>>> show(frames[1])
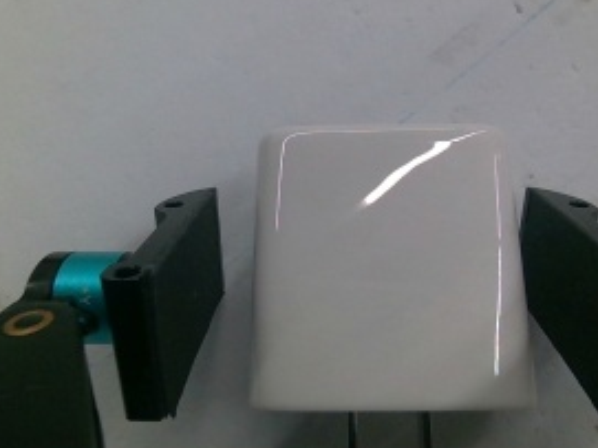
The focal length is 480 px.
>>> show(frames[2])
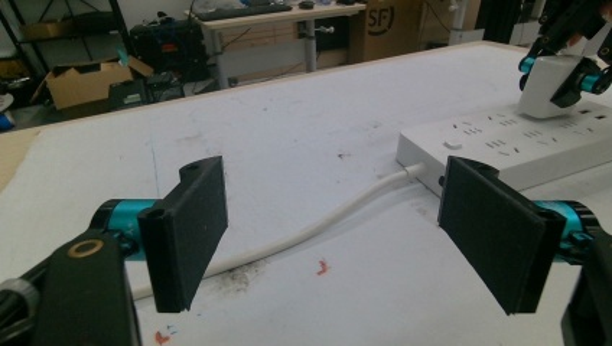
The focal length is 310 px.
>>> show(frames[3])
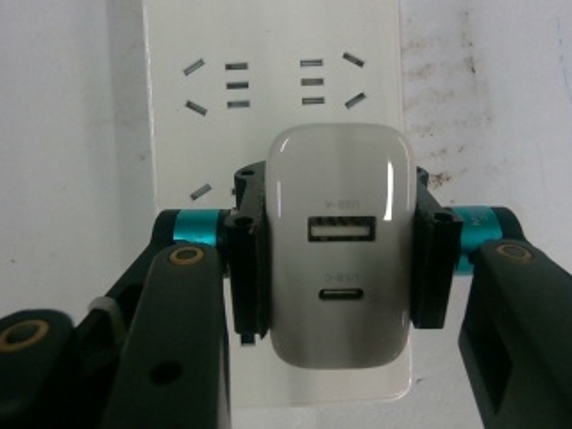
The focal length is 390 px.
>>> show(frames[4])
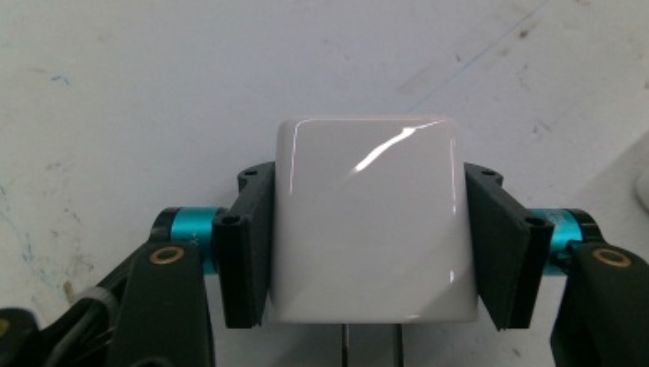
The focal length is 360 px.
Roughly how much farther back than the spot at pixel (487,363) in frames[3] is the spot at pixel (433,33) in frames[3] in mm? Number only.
88
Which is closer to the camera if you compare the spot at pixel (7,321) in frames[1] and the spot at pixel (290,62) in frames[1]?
spot at pixel (7,321) in frames[1]
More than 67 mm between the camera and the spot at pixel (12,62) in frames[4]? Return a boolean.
true
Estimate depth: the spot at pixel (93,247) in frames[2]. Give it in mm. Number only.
62
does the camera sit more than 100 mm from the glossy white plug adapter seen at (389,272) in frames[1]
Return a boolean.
false
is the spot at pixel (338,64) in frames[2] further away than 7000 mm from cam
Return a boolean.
false
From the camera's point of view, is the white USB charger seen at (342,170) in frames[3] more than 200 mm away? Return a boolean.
false
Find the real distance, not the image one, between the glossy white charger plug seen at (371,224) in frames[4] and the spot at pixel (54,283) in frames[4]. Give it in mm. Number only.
100
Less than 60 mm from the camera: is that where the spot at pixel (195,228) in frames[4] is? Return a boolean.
false
